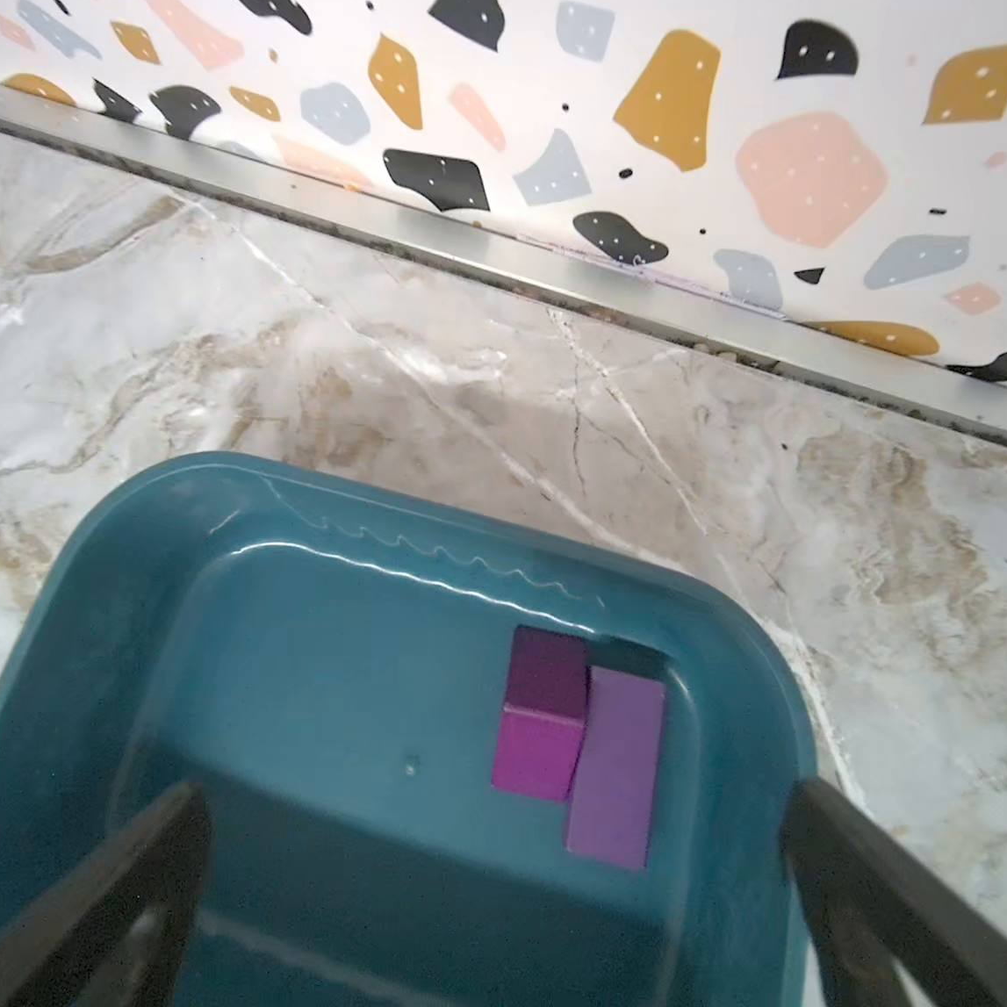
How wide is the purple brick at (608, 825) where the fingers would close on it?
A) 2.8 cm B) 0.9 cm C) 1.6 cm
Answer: A) 2.8 cm
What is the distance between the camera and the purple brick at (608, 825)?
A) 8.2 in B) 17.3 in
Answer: A) 8.2 in
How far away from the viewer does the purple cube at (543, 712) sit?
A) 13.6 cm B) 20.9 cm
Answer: B) 20.9 cm
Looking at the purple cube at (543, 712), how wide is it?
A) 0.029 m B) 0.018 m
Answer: A) 0.029 m
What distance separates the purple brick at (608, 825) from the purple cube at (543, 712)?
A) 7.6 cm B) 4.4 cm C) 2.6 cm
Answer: B) 4.4 cm
